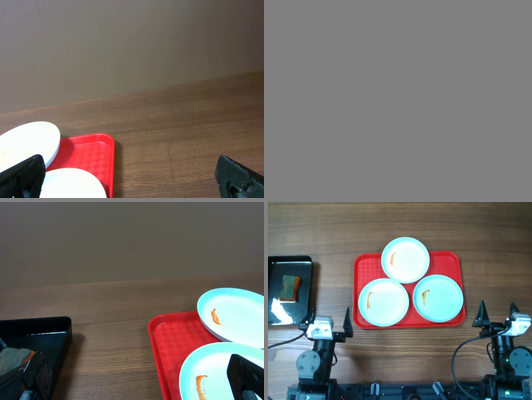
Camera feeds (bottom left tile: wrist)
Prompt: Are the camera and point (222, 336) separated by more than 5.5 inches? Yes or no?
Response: Yes.

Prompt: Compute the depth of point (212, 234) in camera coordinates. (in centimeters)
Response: Approximately 55.5 centimeters.

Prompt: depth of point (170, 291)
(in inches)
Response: Approximately 20.9 inches.

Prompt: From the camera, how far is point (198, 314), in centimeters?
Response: Approximately 35.9 centimeters.

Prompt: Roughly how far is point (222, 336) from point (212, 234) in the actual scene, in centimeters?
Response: Approximately 37.6 centimeters.

